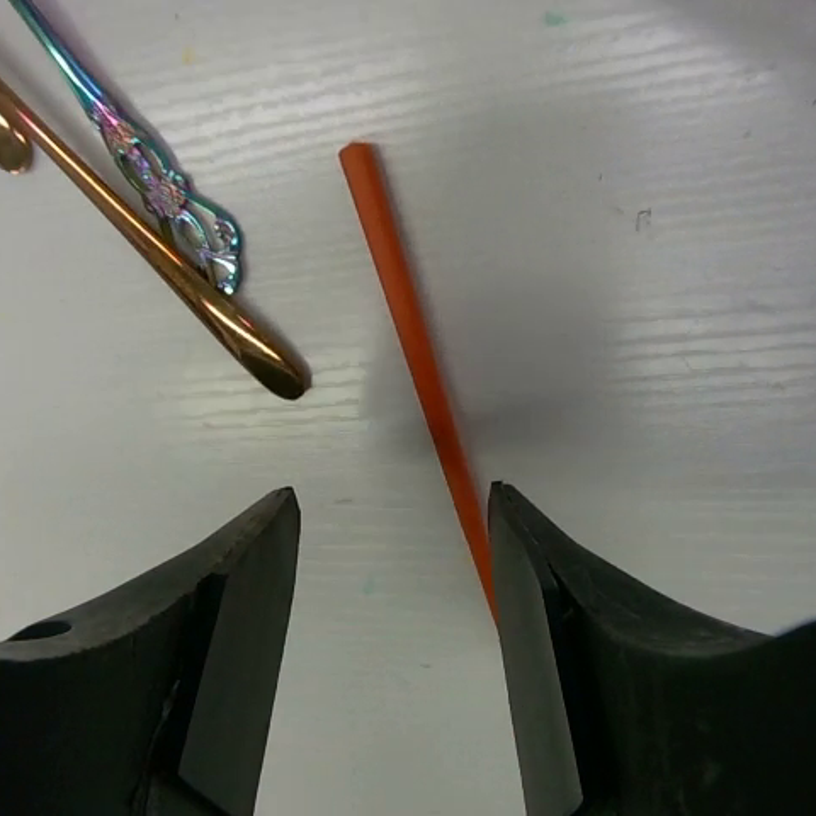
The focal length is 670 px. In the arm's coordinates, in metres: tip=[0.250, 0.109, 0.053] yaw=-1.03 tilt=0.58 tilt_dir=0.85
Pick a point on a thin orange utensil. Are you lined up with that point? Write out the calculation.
Thin orange utensil: at (362, 165)
Where the gripper would land: (418, 450)
Error right in the picture ≈ -0.010 m
Error up in the picture ≈ 0.070 m
Picture right, in the arm's axes = (cos(yaw), sin(yaw)) = (cos(-1.03), sin(-1.03)) = (0.515, -0.857)
Picture up, in the arm's axes = (-sin(yaw), cos(yaw)) = (0.857, 0.515)
Move = error right * picture right + error up * picture up = -0.010 * (0.515, -0.857) + 0.070 * (0.857, 0.515) = (0.055, 0.045) m
Goal = tip + move = (0.250, 0.109) + (0.055, 0.045) = (0.305, 0.154) m
Length of the move = sqrt(0.055^2 + 0.045^2) = 0.071 m
Lined up (within 0.02 m)? 0.071 >= 0.02, so no
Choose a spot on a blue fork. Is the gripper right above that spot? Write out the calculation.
Blue fork: at (196, 225)
Where the gripper would land: (418, 450)
Error right in the picture ≈ -0.053 m
Error up in the picture ≈ 0.057 m
Picture right, in the arm's axes = (cos(yaw), sin(yaw)) = (cos(-1.03), sin(-1.03)) = (0.515, -0.857)
Picture up, in the arm's axes = (-sin(yaw), cos(yaw)) = (0.857, 0.515)
Move = error right * picture right + error up * picture up = -0.053 * (0.515, -0.857) + 0.057 * (0.857, 0.515) = (0.022, 0.075) m
Goal = tip + move = (0.250, 0.109) + (0.022, 0.075) = (0.272, 0.184) m
Length of the move = sqrt(0.022^2 + 0.075^2) = 0.078 m
Lined up (within 0.02 m)? 0.078 >= 0.02, so no
